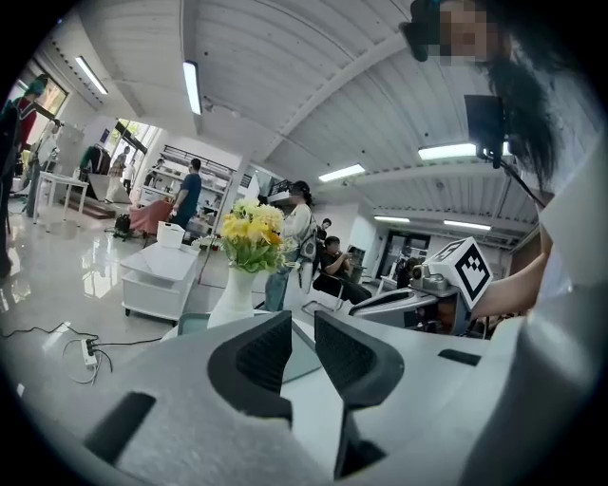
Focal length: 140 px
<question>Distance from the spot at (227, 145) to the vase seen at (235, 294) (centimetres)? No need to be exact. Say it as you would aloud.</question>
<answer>Four hundred forty-one centimetres</answer>
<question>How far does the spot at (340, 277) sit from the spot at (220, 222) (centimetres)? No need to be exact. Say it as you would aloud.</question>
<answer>Three hundred three centimetres</answer>
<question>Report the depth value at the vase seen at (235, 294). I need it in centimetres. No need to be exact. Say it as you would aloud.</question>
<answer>Twenty-four centimetres</answer>
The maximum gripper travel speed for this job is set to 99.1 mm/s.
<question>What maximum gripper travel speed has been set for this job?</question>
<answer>99.1 mm/s</answer>
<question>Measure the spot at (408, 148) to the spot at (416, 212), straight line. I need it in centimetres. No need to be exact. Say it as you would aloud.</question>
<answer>Two hundred fifty-eight centimetres</answer>
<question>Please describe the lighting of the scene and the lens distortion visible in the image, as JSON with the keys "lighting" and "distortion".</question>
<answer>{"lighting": "bright indoor lighting from ceiling fixtures, with daylight at the left", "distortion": "strong fisheye curvature with dark corners"}</answer>
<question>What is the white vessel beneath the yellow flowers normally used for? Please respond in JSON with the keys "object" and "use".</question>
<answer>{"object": "vase", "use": "holding and displaying flowers"}</answer>
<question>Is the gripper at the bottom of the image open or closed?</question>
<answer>Partly open</answer>
